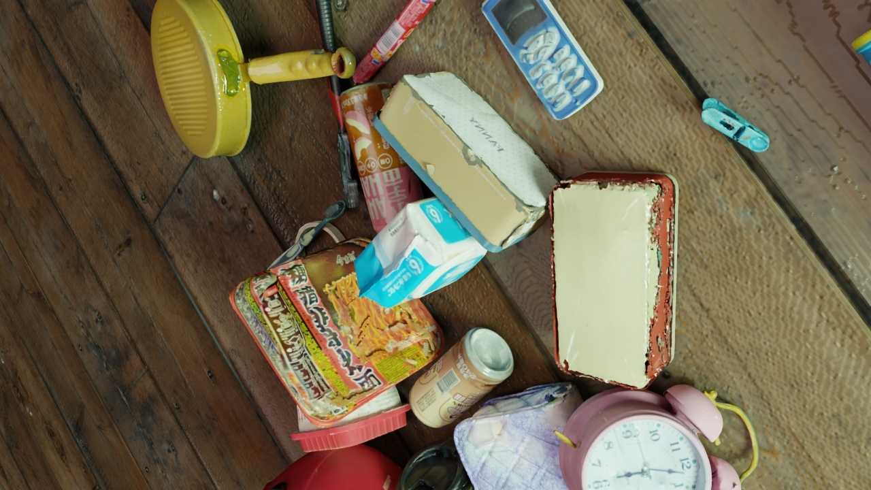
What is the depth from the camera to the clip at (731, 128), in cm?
44.6
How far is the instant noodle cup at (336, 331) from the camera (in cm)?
64.0
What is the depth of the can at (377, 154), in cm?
62.4
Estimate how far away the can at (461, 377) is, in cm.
63.9
